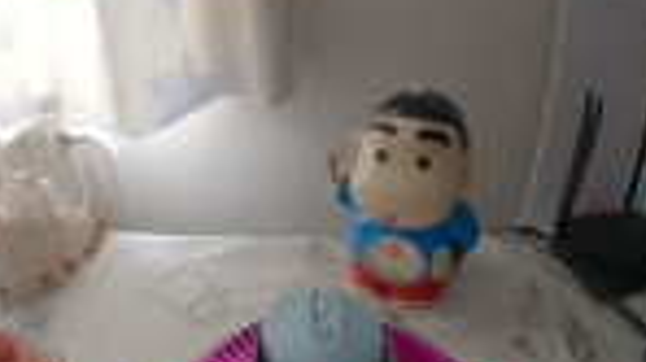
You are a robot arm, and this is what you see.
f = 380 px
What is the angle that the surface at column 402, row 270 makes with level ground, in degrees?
89
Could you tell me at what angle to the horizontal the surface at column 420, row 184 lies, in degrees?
67
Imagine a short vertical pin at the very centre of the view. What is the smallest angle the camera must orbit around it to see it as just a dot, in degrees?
59
